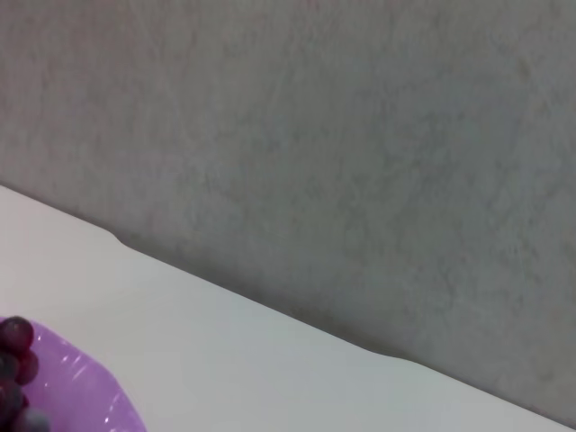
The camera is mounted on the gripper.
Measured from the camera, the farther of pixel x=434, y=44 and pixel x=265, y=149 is pixel x=265, y=149.
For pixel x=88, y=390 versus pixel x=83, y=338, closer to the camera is pixel x=88, y=390.
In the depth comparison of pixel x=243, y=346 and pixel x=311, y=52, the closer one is pixel x=243, y=346.
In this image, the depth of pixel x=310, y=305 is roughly 0.650 m.
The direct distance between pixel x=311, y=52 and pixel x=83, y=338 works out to 0.369 m.
